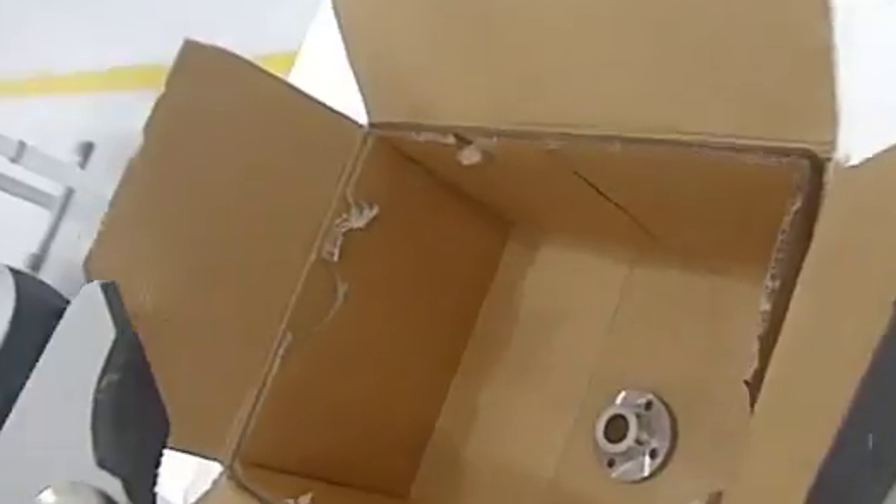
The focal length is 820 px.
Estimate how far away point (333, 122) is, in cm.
48.5
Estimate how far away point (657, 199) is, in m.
0.408
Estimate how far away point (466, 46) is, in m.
0.386
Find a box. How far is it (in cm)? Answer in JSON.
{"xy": [381, 284], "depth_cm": 52.8}
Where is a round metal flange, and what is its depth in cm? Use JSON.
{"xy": [632, 434], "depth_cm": 47.3}
